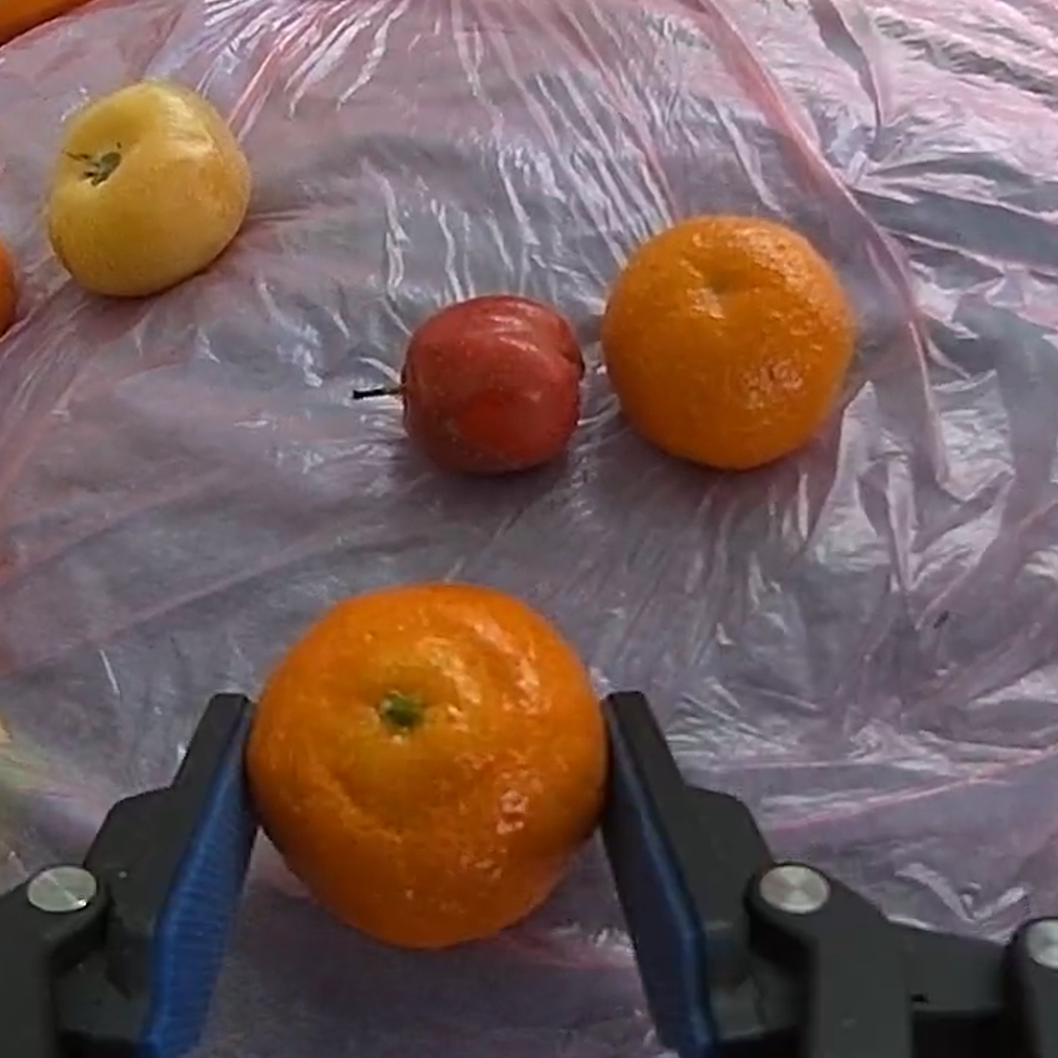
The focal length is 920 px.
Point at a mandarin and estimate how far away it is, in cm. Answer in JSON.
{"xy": [427, 763], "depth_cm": 9.3}
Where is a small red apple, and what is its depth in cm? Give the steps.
Location: (494, 383)
Endpoints: (400, 385), (581, 385)
Apparent span = 581 - 400 = 181 px
Real span ≈ 3.1 cm
Depth = focal length × real span / apparent span = 920 × 3.1 / 181 = 15.8 cm
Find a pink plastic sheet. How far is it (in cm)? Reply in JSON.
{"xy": [972, 197], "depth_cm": 17.0}
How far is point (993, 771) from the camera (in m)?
0.11
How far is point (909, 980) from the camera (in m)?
0.07
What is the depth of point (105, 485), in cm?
17.4
